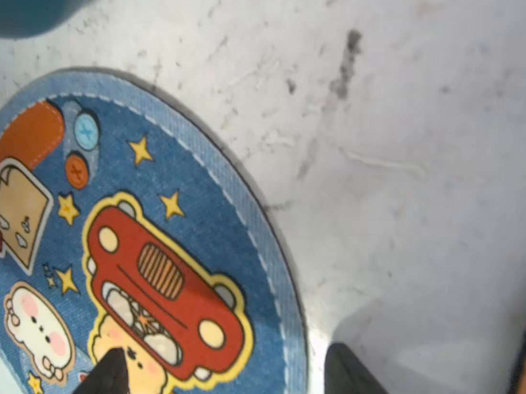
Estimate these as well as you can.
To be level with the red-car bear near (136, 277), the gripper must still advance 3.5cm.
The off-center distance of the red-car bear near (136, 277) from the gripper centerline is 3.5cm left.
